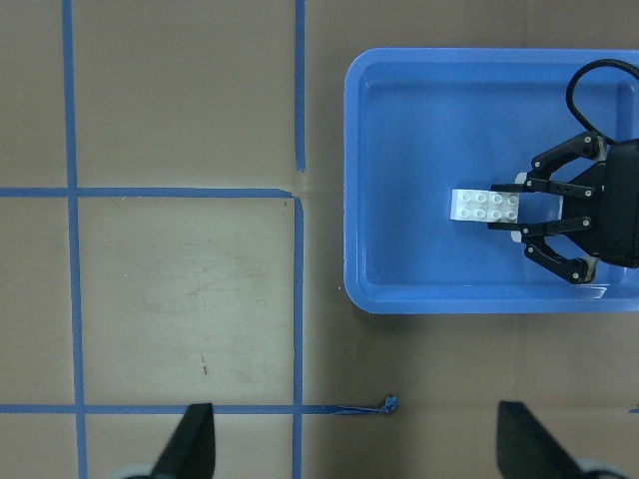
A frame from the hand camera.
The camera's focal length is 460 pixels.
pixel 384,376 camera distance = 514mm.
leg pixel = Can't see any leg.
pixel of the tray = 352,199
